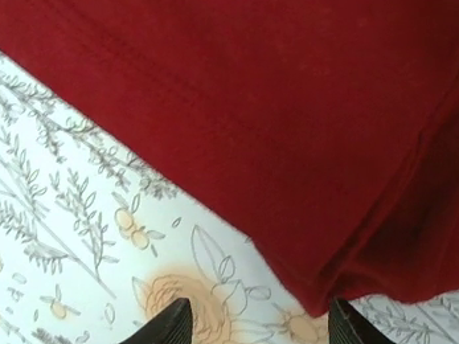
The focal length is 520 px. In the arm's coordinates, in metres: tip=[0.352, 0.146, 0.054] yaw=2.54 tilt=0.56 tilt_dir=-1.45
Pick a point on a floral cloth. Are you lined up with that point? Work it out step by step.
Floral cloth: pixel (12, 242)
Going straight down, the gripper lands at: (306, 246)
Error right in the picture ≈ -0.148 m
Error up in the picture ≈ -0.026 m
Picture right, in the arm's axes = (cos(yaw), sin(yaw)) = (cos(2.54), sin(2.54)) = (-0.824, 0.566)
Picture up, in the arm's axes = (-sin(yaw), cos(yaw)) = (-0.566, -0.824)
Move = error right * picture right + error up * picture up = -0.148 * (-0.824, 0.566) + (-0.026) * (-0.566, -0.824) = (0.137, -0.062) m
Target = tip + move = (0.352, 0.146) + (0.137, -0.062) = (0.489, 0.084) m
Length of the move = sqrt(0.137^2 + (-0.062)^2) = 0.150 m
Lined up (within 0.02 m)? 0.150 >= 0.02, so no
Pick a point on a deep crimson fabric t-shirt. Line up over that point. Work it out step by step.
Deep crimson fabric t-shirt: pixel (373, 91)
Going straight down, the gripper lands at: (306, 246)
Error right in the picture ≈ 0.022 m
Error up in the picture ≈ 0.059 m
Picture right, in the arm's axes = (cos(yaw), sin(yaw)) = (cos(2.54), sin(2.54)) = (-0.824, 0.566)
Picture up, in the arm's axes = (-sin(yaw), cos(yaw)) = (-0.566, -0.824)
Move = error right * picture right + error up * picture up = 0.022 * (-0.824, 0.566) + 0.059 * (-0.566, -0.824) = (-0.052, -0.036) m
Target = tip + move = (0.352, 0.146) + (-0.052, -0.036) = (0.300, 0.110) m
Length of the move = sqrt((-0.052)^2 + (-0.036)^2) = 0.063 m
Lined up before the move (within 0.02 m)? 0.063 >= 0.02, so no
